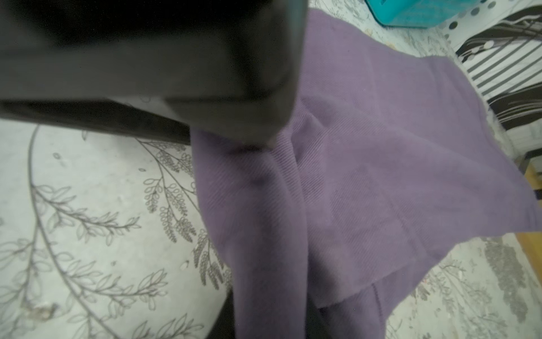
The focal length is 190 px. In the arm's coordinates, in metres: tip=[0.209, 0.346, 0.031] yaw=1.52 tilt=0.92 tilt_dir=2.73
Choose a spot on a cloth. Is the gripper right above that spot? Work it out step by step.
Cloth: pixel (394, 211)
Where the gripper would land: (256, 274)
Error right in the image ≈ 0.102 m
Error up in the image ≈ 0.038 m
Image right, in the arm's axes = (cos(yaw), sin(yaw)) = (cos(1.52), sin(1.52)) = (0.051, 0.999)
Image up, in the arm's axes = (-sin(yaw), cos(yaw)) = (-0.999, 0.051)
Move = error right × image right + error up × image up = 0.102 × (0.051, 0.999) + 0.038 × (-0.999, 0.051) = (-0.033, 0.104) m
New position = tip + move = (0.209, 0.346) + (-0.033, 0.104) = (0.176, 0.450) m
Length of the move = √((-0.033)² + 0.104²) = 0.109 m
Lined up (within 0.02 m)? 0.109 ≥ 0.02, so no
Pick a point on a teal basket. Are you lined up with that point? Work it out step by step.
Teal basket: pixel (407, 13)
Where the gripper would land: (256, 274)
Error right in the image ≈ 0.194 m
Error up in the image ≈ 0.289 m
Image right, in the arm's axes = (cos(yaw), sin(yaw)) = (cos(1.52), sin(1.52)) = (0.051, 0.999)
Image up, in the arm's axes = (-sin(yaw), cos(yaw)) = (-0.999, 0.051)
Move = error right × image right + error up × image up = 0.194 × (0.051, 0.999) + 0.289 × (-0.999, 0.051) = (-0.279, 0.209) m
New position = tip + move = (0.209, 0.346) + (-0.279, 0.209) = (-0.070, 0.555) m
Length of the move = √((-0.279)² + 0.209²) = 0.349 m
Lined up (within 0.02 m)? 0.349 ≥ 0.02, so no
